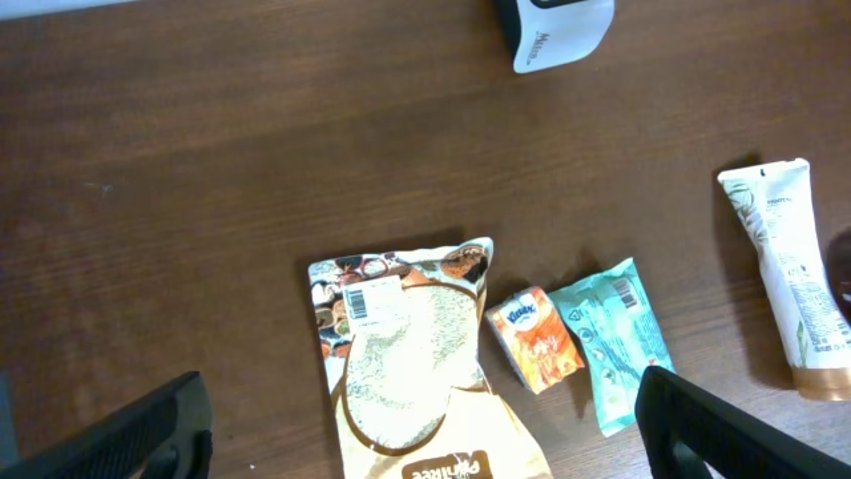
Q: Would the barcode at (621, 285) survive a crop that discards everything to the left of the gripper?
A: yes
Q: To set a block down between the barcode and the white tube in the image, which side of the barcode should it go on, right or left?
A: right
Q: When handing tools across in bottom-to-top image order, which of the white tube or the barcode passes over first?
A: the barcode
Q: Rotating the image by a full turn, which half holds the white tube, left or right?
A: right
